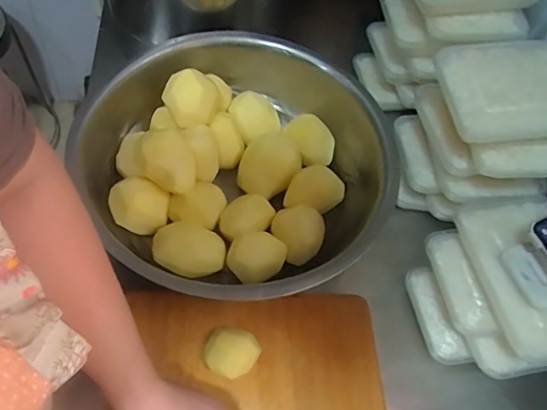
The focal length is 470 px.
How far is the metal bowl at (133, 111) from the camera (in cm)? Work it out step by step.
Endpoints: (64, 160), (397, 160)
Physical size ≈ 43.2 cm
Size in pixels = 397 - 64 = 333 px
Depth = focal length * physical size / size in pixels = 470 * 43.2 / 333 = 61.0 cm
